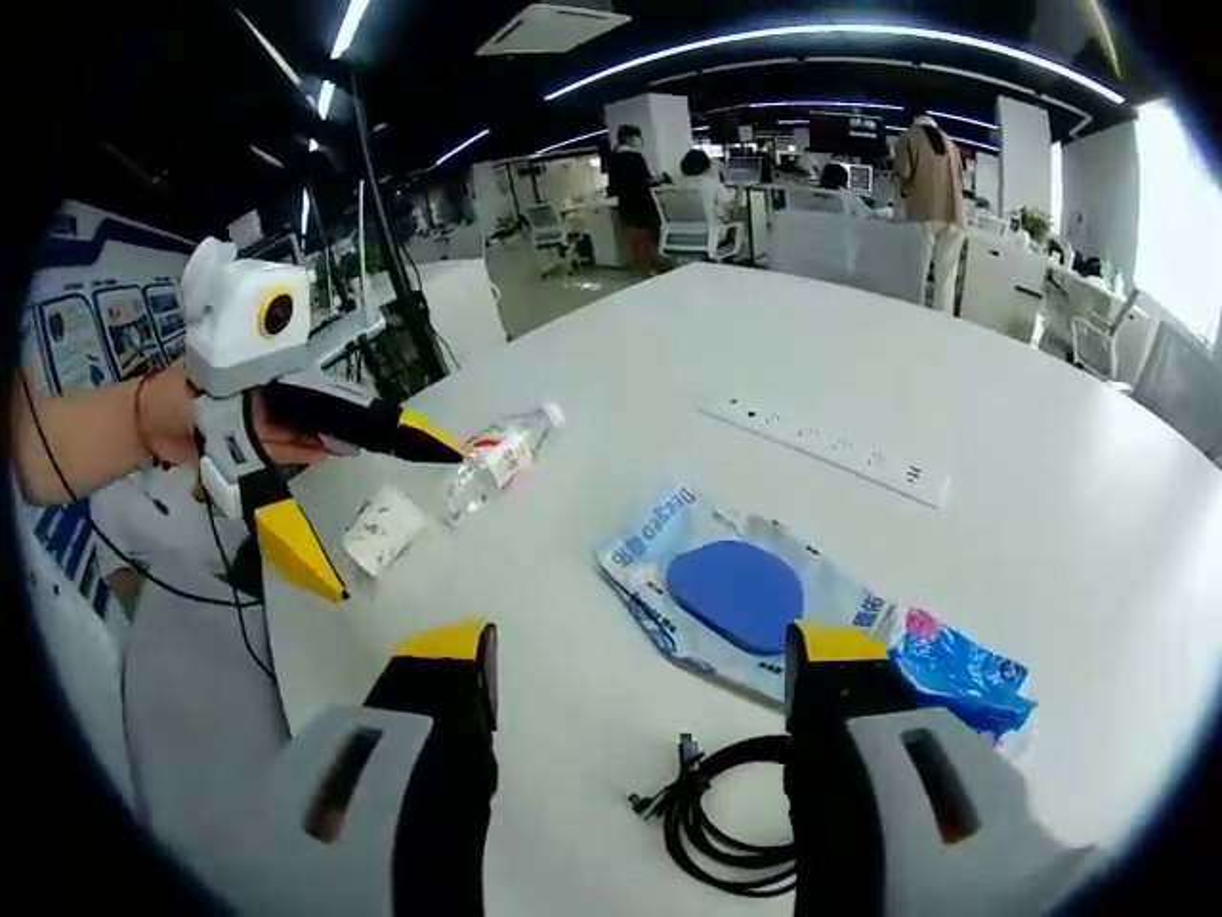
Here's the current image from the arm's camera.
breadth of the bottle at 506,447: 5.6 centimetres.
